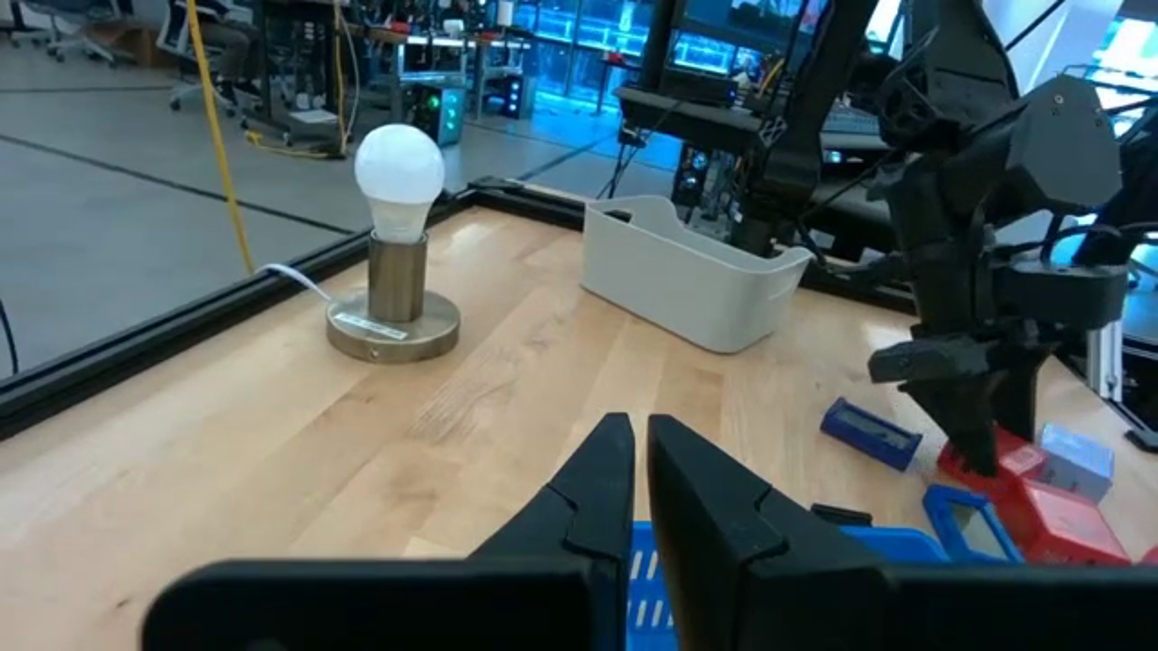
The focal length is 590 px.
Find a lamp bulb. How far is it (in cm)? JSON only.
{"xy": [400, 169], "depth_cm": 38.1}
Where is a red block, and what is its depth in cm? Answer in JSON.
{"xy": [1059, 530], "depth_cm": 32.8}
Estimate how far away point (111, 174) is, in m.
3.086
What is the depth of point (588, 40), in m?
3.940
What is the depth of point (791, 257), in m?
0.574
